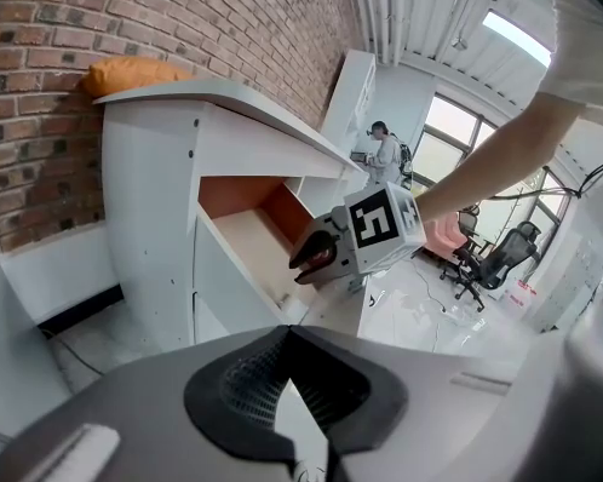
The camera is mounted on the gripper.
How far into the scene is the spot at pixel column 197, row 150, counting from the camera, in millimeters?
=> 160 mm
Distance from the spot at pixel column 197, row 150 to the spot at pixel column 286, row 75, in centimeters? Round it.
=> 123 cm
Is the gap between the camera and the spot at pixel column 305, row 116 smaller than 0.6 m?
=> no
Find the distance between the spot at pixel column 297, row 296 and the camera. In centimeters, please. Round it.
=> 40 cm
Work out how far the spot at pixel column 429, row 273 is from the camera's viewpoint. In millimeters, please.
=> 2111 mm
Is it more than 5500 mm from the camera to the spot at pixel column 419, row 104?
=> no
